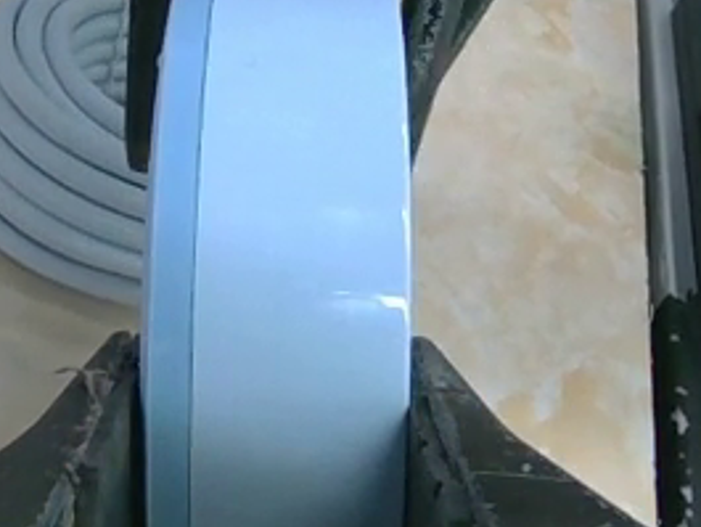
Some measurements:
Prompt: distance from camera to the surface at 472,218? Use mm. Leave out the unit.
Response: 365

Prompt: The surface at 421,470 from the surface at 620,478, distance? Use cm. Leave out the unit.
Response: 21.6

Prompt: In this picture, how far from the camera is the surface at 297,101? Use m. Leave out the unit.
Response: 0.126

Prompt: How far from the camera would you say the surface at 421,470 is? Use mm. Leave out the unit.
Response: 113

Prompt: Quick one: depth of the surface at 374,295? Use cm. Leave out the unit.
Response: 11.9

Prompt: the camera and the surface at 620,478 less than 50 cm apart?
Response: Yep.

